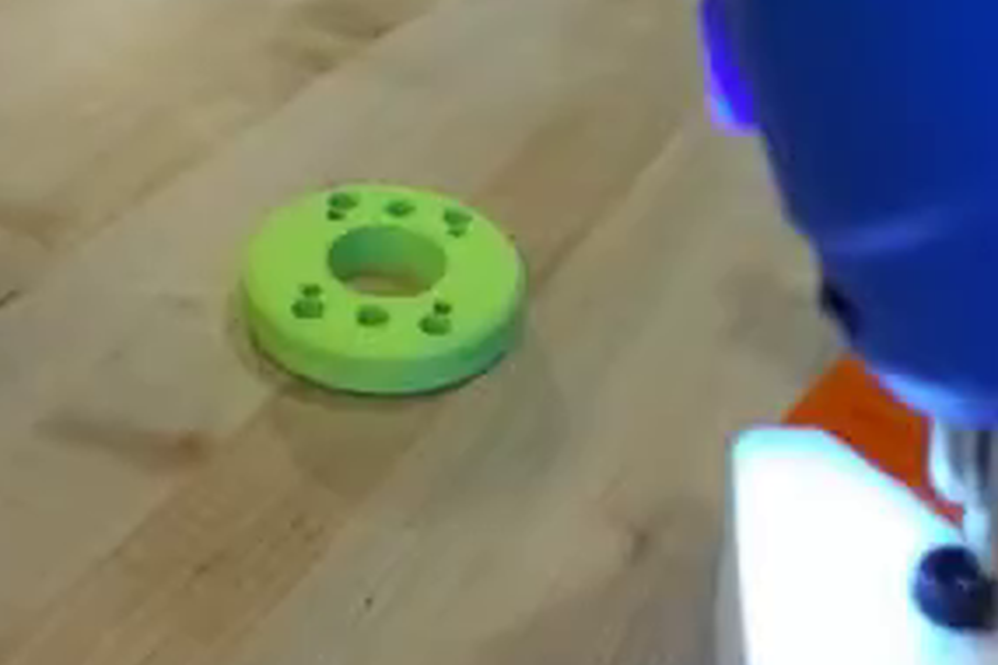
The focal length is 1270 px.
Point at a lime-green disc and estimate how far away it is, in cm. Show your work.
Location: (383, 292)
Opposite edges: (243, 290), (523, 290)
Size in pixels = 523 - 243 = 280 px
Real size ~ 8.5 cm
Distance from the camera = focal length * real size / size in pixels = 1270 * 8.5 / 280 = 38.6 cm
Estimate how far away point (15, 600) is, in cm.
31.2
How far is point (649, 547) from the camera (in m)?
0.363
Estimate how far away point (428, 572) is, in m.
0.342
